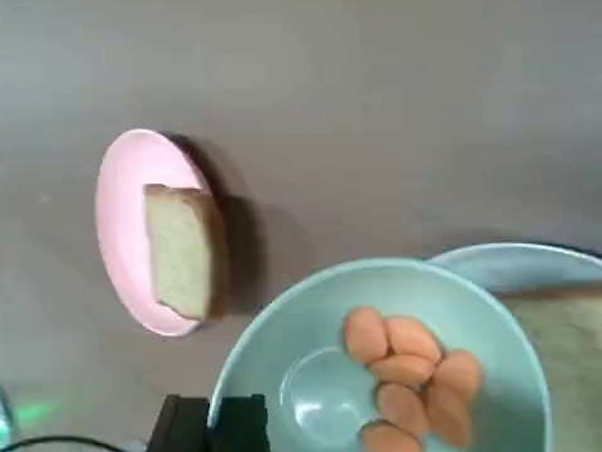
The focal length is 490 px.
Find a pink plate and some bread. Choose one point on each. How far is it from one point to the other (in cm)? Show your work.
Pink plate: pixel (140, 157), depth ≈ 47.1 cm
Bread: pixel (182, 216), depth ≈ 37.9 cm
Gap in the image plane ≈ 8.6 cm
Depth gap = 47.1 − 37.9 = 9.2 cm
Distance = √(gap in the image plane² + depth gap²) = √(8.6² + 9.2²) = 12.6 cm
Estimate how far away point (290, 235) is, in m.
0.369
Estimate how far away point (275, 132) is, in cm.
35.9
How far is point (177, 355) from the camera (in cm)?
52.1
